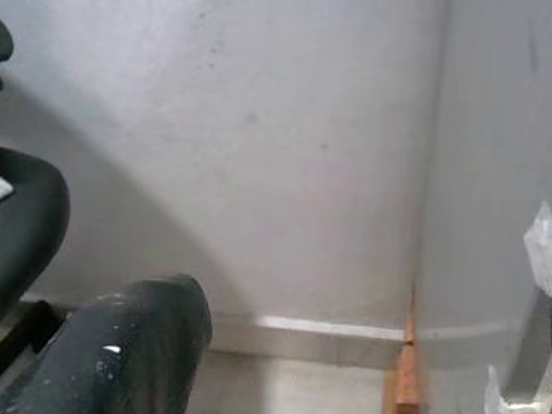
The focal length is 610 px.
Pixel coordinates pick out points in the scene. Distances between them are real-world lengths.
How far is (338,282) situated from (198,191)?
25.0cm

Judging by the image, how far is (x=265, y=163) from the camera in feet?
2.762

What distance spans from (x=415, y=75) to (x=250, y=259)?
14.94 inches

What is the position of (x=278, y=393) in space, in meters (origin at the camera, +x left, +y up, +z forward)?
(-0.002, -0.314, 0.986)

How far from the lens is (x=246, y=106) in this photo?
0.802 m

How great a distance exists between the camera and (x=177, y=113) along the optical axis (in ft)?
2.721

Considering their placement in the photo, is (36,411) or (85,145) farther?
(85,145)

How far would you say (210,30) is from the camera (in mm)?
754

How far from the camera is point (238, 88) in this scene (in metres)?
0.790

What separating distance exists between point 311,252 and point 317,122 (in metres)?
0.209

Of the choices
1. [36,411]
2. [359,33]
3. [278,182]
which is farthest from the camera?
[278,182]

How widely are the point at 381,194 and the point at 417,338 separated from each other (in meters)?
0.203

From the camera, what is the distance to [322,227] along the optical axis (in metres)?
0.875

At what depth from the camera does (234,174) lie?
0.863 m

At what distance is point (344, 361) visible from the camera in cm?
100.1

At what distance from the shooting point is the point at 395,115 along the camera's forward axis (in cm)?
76.3

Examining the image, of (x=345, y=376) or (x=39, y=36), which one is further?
(x=345, y=376)

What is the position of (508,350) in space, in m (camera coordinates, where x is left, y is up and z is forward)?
(-0.130, -0.081, 0.323)

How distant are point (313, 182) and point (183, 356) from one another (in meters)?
0.755

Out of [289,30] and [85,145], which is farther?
[85,145]

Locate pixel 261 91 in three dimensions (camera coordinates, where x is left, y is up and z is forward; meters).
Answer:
(0.020, 0.144, 0.786)

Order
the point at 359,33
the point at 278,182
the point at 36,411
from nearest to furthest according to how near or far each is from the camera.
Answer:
1. the point at 36,411
2. the point at 359,33
3. the point at 278,182

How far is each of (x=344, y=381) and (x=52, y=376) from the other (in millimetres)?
980
